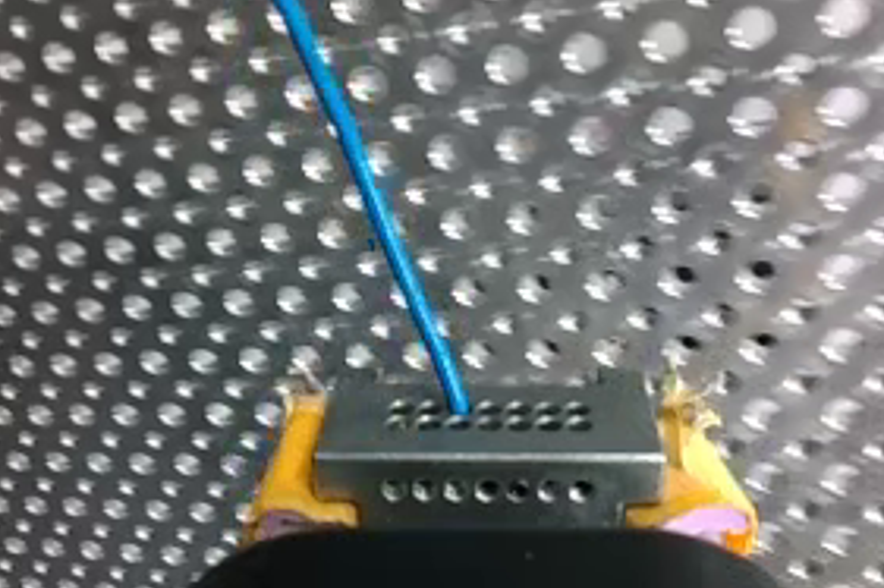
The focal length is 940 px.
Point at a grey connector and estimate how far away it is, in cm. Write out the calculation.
Pixel: (489, 432)
Opposite edges: (316, 448), (662, 448)
Span in the image = 662 - 316 = 346 px
Physical span ≈ 4.4 cm
Depth = focal length · physical span / span in the image = 940 · 4.4 / 346 = 12.0 cm
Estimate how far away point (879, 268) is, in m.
0.229
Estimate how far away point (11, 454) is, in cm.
36.5
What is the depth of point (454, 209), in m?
0.259
